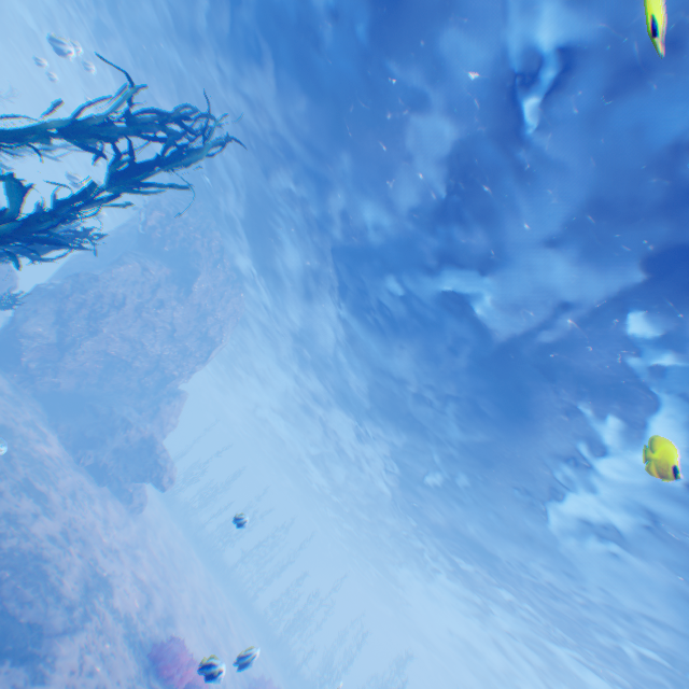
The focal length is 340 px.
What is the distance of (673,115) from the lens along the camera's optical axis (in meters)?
5.96

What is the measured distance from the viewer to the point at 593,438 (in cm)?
1059

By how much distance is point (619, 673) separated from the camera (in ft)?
54.7

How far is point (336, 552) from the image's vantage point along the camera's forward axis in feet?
198

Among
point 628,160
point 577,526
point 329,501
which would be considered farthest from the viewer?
point 329,501

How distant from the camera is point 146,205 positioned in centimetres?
1964

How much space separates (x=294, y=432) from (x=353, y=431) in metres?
13.5

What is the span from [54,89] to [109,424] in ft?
109

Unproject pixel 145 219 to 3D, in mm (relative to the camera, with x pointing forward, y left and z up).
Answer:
(19547, 11270, 7116)

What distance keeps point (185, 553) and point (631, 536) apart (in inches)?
994

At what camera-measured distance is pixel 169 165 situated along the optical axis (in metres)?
6.36

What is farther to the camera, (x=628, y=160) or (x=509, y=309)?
(x=509, y=309)

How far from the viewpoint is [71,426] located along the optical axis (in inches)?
664

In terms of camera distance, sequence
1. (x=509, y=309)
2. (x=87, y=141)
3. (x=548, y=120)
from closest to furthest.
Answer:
(x=87, y=141) < (x=548, y=120) < (x=509, y=309)

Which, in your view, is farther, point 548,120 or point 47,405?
point 47,405

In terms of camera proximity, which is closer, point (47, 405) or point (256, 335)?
point (47, 405)

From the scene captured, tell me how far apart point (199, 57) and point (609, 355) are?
18.4 metres

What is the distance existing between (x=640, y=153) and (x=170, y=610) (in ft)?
66.1

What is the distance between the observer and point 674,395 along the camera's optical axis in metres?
8.33

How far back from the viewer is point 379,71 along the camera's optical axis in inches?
361

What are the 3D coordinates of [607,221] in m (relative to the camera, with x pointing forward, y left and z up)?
(7.41, -5.66, 2.65)

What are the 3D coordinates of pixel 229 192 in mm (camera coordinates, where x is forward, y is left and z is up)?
(18375, 6115, 8125)

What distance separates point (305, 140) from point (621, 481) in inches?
609
